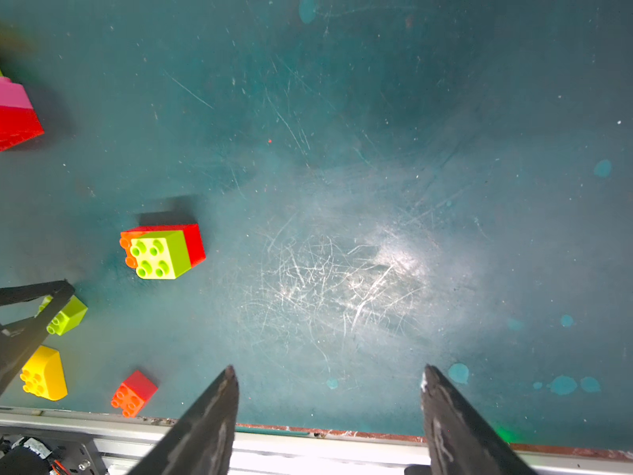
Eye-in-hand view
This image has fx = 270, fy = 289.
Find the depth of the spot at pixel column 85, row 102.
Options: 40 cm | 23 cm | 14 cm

23 cm

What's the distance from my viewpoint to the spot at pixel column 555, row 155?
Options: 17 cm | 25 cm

17 cm

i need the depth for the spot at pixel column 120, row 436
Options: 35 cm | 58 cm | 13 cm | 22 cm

35 cm

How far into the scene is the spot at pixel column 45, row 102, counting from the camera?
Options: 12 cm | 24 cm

24 cm

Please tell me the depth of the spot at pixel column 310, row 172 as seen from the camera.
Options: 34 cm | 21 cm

21 cm

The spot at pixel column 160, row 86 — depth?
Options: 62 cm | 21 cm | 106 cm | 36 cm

21 cm

